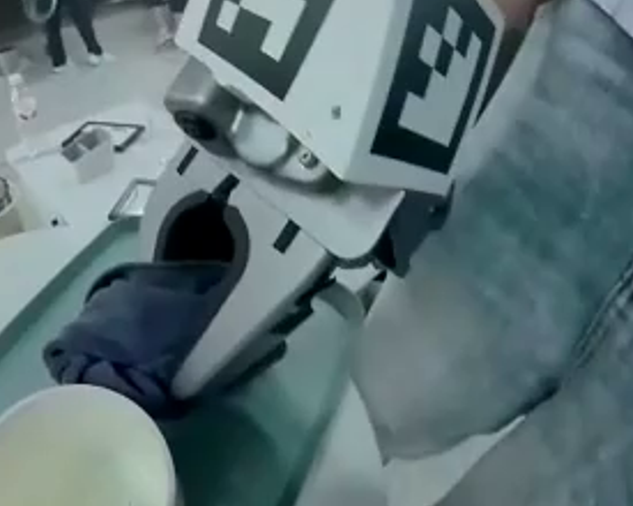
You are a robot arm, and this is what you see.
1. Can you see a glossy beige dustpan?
No
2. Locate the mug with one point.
(65, 470)
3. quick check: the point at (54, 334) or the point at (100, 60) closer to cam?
The point at (54, 334)
